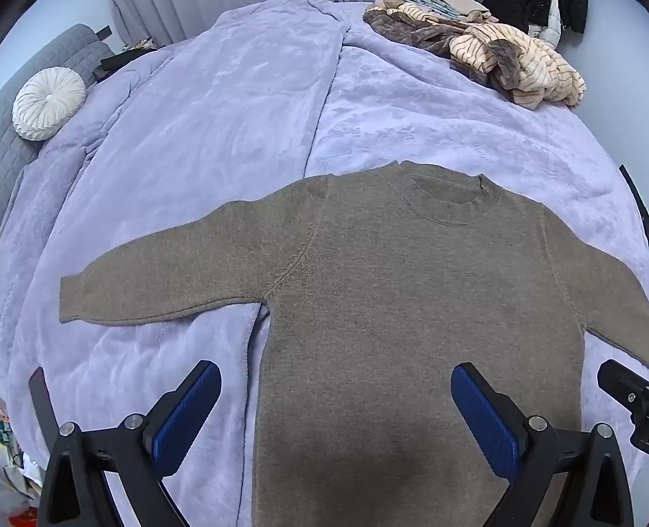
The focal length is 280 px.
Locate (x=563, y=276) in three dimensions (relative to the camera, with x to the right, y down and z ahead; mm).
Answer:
(339, 11, 282)

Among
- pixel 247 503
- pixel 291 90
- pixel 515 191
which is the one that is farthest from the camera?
pixel 291 90

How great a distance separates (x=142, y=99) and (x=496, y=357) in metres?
0.987

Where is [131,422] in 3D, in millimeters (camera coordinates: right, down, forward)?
(-62, 49, 60)

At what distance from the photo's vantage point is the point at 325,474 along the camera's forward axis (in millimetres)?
218

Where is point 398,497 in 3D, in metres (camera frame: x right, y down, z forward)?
(0.075, 0.237, 0.197)

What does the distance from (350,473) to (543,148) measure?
0.588 meters

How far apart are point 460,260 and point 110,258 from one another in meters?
0.506

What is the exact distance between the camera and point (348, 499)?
20.2cm

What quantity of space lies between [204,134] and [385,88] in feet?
1.165

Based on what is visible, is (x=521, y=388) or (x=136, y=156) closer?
(x=521, y=388)

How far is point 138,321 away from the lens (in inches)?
11.90

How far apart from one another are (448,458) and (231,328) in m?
0.278

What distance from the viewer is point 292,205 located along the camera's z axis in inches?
14.16

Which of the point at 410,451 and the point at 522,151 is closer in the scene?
the point at 410,451

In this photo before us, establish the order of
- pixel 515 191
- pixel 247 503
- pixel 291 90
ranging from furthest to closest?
pixel 291 90
pixel 515 191
pixel 247 503

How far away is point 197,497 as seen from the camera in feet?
0.671

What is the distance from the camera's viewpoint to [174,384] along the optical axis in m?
0.268

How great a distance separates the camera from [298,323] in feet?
0.964

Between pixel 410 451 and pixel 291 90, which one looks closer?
pixel 410 451

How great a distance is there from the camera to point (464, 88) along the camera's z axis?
45.9 centimetres

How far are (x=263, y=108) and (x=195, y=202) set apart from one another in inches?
9.27

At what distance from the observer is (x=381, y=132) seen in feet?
1.306
